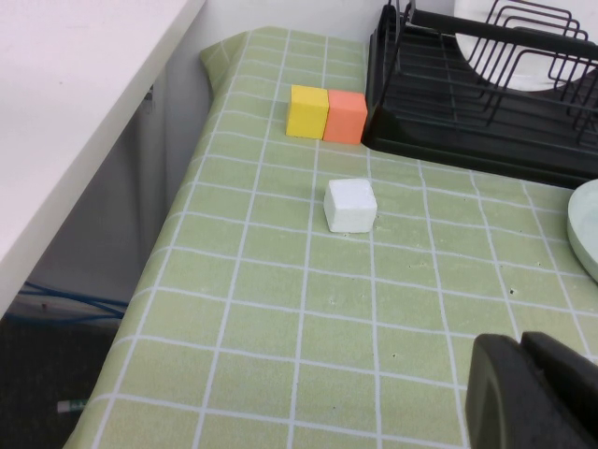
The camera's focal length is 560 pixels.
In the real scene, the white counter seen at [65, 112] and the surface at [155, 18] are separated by 22.3 cm, point to point.
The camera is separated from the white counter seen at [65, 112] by 46.6 cm.
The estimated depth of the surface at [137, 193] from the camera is 94.9 cm.
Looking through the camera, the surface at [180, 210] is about 44.6 cm away.
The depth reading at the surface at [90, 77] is 51.5 cm.
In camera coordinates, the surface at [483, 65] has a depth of 59.4 cm.
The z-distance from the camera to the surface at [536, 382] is 8.9 cm.
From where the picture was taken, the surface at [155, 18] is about 63.5 cm away.
